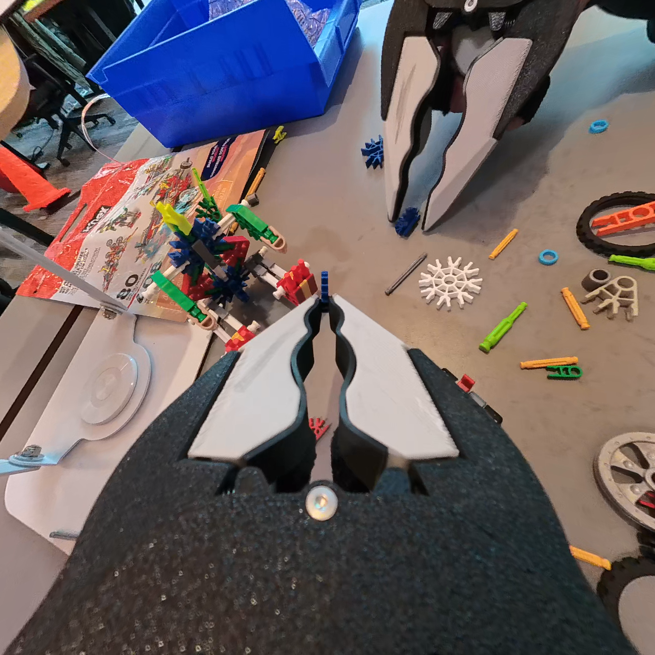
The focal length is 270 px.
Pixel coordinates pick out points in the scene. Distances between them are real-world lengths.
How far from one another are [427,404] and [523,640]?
0.04 metres

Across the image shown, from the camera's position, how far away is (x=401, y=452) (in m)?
0.06

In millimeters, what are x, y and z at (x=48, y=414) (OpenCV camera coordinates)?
(-265, 83, 262)

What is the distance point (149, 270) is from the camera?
292 mm

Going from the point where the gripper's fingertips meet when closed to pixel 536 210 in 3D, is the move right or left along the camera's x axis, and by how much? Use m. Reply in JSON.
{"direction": "right", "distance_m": 0.141}

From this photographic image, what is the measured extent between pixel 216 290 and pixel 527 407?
213mm

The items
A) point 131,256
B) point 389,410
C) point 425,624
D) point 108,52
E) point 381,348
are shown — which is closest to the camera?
point 425,624

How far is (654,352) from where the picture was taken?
136 mm

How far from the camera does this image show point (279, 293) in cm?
18.9

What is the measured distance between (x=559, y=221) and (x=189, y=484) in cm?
23.8

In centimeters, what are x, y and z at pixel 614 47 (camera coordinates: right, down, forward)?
(22.6, -22.1, 21.6)

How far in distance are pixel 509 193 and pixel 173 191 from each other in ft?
1.19

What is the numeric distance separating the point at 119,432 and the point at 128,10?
2620 millimetres

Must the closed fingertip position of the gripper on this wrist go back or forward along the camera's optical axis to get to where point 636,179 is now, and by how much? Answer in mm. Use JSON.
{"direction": "forward", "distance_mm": 20}

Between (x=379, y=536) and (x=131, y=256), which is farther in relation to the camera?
(x=131, y=256)

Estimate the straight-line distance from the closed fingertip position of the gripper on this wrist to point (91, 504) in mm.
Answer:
238

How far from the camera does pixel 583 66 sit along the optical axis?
0.22 m

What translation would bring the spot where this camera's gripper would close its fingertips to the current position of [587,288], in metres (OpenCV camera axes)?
(0.147, -0.007, 0.004)

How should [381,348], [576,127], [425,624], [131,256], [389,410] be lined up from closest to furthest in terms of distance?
[425,624] < [389,410] < [381,348] < [576,127] < [131,256]

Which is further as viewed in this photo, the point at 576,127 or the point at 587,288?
the point at 576,127

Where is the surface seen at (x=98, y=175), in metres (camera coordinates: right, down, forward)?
(-0.376, -0.249, 0.451)

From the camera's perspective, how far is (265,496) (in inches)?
2.06

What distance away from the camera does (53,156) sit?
115.03 inches

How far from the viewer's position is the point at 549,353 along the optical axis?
151 millimetres

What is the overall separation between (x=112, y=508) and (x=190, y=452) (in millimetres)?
16

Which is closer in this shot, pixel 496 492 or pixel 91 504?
pixel 496 492

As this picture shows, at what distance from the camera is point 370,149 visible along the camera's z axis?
0.26m
